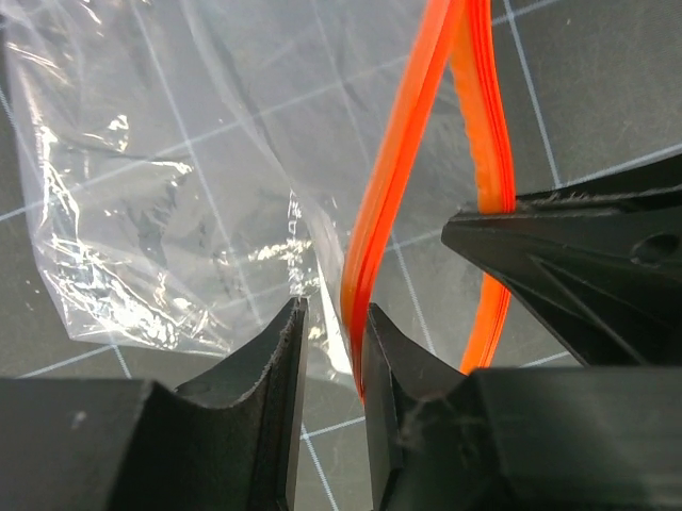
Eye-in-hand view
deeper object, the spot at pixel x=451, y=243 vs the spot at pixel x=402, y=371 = spot at pixel x=451, y=243
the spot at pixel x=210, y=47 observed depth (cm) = 25.7
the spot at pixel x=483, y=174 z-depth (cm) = 14.3
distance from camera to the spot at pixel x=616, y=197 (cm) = 11.5
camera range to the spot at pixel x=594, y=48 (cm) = 24.8
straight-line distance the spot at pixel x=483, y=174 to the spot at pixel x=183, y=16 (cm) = 21.9
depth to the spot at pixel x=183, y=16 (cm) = 25.5
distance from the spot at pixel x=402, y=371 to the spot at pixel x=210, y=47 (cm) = 25.0
